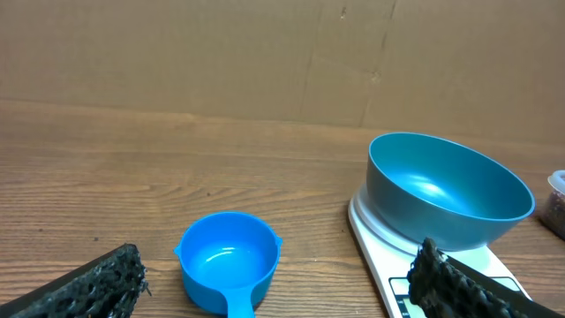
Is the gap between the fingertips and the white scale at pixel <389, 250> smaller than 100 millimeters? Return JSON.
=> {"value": false}
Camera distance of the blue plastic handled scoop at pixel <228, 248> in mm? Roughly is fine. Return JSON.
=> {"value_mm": 289}
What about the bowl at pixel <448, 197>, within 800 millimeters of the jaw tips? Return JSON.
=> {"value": true}
